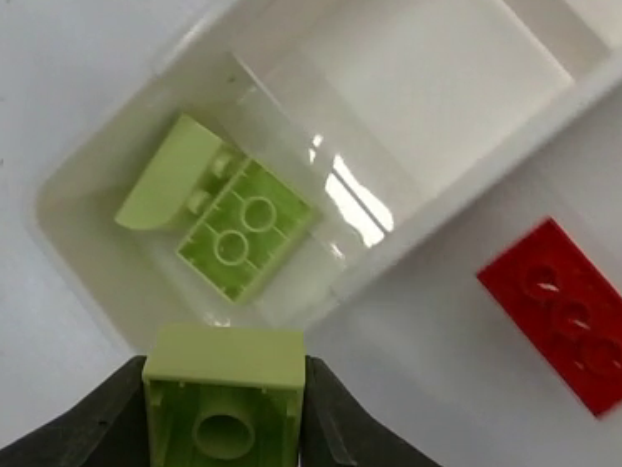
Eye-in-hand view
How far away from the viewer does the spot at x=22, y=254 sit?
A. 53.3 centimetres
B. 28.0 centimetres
B

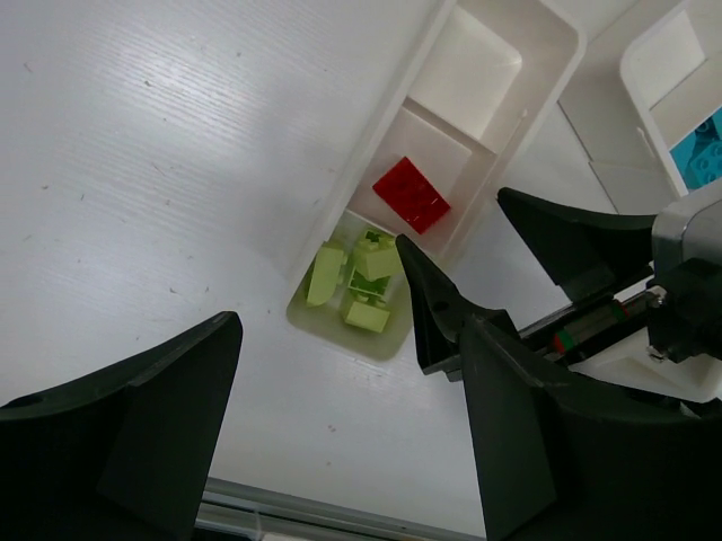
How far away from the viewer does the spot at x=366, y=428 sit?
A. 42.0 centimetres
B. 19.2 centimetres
A

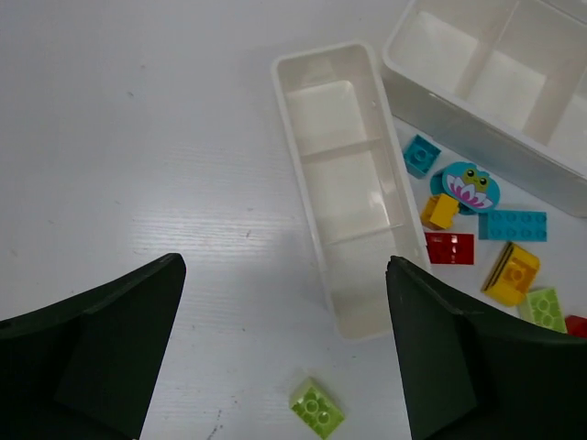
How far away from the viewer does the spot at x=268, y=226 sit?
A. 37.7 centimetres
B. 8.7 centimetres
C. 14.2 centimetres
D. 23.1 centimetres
A

